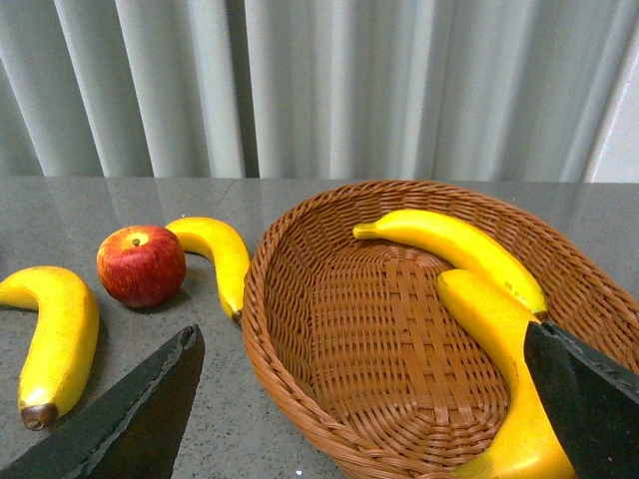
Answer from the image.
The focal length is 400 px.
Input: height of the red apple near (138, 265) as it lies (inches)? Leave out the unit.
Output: 2.5
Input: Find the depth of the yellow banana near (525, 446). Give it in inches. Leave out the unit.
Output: 7.4
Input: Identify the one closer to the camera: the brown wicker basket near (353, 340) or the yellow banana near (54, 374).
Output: yellow banana
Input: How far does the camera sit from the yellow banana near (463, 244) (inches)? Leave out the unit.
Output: 14.4
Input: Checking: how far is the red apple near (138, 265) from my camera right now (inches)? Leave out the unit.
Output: 12.9
